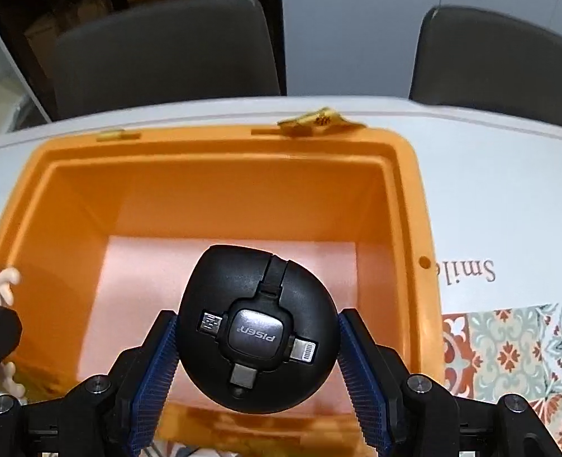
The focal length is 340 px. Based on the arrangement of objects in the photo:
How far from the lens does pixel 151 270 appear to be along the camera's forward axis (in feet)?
1.05

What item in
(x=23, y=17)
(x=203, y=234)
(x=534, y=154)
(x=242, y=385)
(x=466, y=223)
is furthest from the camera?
(x=23, y=17)

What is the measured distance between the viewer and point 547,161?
393 millimetres

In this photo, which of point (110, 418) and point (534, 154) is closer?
point (110, 418)

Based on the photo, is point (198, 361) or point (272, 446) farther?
point (272, 446)

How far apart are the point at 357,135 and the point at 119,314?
0.864 feet

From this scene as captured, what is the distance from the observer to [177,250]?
32.8 cm

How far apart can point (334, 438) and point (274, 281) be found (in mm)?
82

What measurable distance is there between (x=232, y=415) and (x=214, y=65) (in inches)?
18.93

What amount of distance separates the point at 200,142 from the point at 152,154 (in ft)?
0.13

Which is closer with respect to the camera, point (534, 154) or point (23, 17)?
point (534, 154)

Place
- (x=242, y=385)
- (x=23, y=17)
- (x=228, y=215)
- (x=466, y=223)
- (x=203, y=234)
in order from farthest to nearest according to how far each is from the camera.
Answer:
(x=23, y=17), (x=466, y=223), (x=203, y=234), (x=228, y=215), (x=242, y=385)

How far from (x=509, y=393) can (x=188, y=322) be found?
32.0 centimetres

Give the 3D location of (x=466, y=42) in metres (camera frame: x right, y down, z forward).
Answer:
(0.266, -0.260, 0.383)

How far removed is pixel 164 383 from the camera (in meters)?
0.09

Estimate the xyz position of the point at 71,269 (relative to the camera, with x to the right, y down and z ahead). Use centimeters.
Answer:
(-18.9, 3.7, 26.9)

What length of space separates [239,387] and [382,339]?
0.416 ft

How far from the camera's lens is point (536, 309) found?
29.2cm

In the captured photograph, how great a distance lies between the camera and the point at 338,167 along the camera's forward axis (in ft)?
0.75

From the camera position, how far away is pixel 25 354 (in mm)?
198

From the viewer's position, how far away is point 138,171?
0.24 m

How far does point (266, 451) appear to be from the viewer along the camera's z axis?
122 mm

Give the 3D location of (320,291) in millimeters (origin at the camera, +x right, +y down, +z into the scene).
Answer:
(13, 20, 110)
